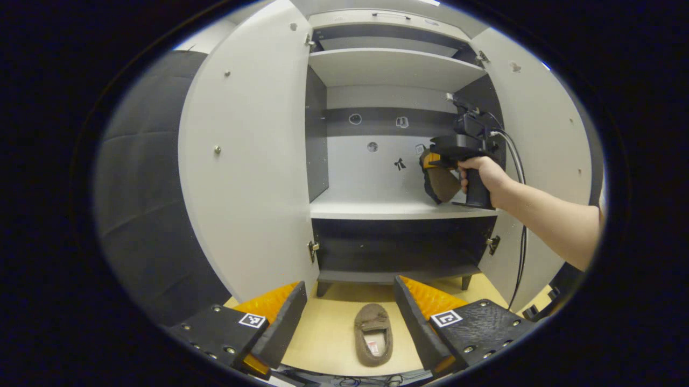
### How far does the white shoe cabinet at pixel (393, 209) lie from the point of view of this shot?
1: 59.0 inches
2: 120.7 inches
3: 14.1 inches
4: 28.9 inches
3: 14.1 inches

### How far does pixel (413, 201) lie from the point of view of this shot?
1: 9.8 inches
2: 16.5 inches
2: 16.5 inches

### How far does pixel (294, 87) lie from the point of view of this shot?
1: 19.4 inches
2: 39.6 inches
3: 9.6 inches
3: 9.6 inches

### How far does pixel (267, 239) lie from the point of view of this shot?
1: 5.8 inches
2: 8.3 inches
2: 8.3 inches

